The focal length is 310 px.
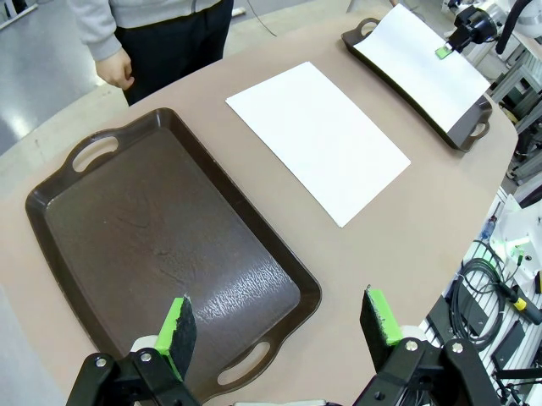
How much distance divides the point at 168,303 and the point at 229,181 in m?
0.190

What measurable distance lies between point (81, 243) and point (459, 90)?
2.655 feet

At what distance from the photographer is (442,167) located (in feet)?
1.832

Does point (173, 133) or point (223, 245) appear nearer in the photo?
point (223, 245)

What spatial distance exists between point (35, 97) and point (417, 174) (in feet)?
6.886

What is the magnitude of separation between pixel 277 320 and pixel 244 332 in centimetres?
4.8

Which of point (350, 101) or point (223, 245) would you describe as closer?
point (223, 245)

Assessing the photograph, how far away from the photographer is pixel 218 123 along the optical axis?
499mm

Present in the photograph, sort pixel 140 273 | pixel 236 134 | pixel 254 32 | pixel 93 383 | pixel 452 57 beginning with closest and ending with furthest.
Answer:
pixel 93 383
pixel 140 273
pixel 236 134
pixel 452 57
pixel 254 32

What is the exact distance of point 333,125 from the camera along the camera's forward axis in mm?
540

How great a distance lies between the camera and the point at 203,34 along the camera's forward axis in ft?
2.187

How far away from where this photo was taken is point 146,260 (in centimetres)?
39.2

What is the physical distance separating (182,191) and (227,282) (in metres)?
0.147

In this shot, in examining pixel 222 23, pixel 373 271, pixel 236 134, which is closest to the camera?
pixel 373 271

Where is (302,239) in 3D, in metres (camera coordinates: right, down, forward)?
(0.050, 0.053, 0.449)

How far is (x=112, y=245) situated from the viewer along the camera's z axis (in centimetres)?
39.0

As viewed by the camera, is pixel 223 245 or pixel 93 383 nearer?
pixel 93 383

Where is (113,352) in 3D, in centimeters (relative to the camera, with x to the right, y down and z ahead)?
(-20.4, 19.5, 33.3)

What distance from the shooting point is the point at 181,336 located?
114 mm

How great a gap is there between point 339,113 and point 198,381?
0.508m

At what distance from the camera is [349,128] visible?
0.546 m

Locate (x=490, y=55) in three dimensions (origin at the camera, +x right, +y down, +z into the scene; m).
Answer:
(2.641, -1.774, 2.632)

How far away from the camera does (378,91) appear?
1.974 feet
